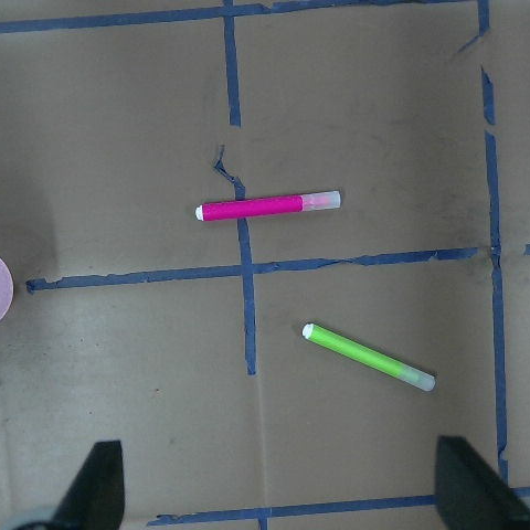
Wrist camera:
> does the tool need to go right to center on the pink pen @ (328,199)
yes
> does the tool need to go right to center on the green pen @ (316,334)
yes
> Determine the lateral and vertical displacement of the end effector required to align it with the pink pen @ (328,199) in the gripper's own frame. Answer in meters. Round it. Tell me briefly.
Shift 0.07 m to the right and 0.09 m up.
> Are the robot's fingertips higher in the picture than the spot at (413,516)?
Yes.
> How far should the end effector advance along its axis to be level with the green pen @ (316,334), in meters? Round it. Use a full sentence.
Looking down the gripper's axis, the fingertips are behind the green pen @ (316,334) by 0.32 m.
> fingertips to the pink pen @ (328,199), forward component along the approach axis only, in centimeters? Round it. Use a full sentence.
The gripper's remaining advance to be level with the pink pen @ (328,199) is 33 cm.
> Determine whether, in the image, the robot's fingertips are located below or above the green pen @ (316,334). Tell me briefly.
The robot's fingertips appear below the green pen @ (316,334) in the image.
